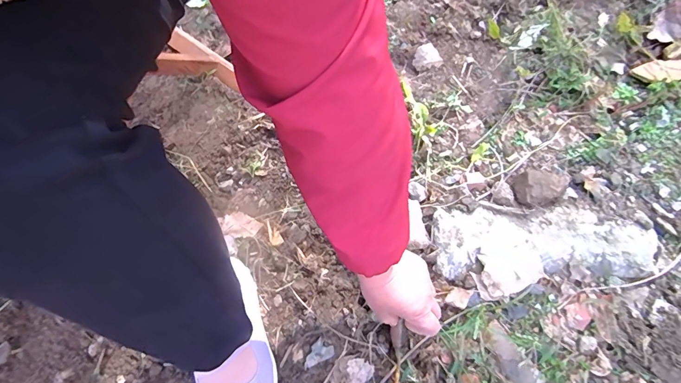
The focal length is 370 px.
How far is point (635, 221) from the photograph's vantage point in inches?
23.04

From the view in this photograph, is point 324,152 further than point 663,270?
No

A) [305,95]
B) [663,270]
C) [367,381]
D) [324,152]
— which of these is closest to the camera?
[305,95]

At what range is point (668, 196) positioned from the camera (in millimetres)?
609

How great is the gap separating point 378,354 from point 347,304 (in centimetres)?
8.3

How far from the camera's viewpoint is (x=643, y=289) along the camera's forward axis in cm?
55.7

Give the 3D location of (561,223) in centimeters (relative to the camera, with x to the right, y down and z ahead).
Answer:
(34.8, 5.1, 58.4)

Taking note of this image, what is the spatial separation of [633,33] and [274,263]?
77.7 centimetres

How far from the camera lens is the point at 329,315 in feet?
1.813

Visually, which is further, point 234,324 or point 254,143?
point 254,143

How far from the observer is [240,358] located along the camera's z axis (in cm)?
49.1

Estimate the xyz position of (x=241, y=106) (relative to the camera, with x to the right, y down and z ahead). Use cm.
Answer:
(-18.7, -16.0, 70.0)

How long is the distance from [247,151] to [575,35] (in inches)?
26.06

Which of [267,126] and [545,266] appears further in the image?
[267,126]

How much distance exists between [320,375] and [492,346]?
251 millimetres

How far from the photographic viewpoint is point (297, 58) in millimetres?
209

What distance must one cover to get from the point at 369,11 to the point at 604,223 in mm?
565

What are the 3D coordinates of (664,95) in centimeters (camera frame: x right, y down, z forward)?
(59.1, -17.5, 67.4)

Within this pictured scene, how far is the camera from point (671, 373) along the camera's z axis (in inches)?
20.20

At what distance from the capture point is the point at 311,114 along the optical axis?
0.240 m

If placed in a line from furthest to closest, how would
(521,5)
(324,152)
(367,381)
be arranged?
(521,5), (367,381), (324,152)

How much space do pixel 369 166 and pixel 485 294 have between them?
37.0 cm

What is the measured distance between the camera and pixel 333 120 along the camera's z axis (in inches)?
9.70
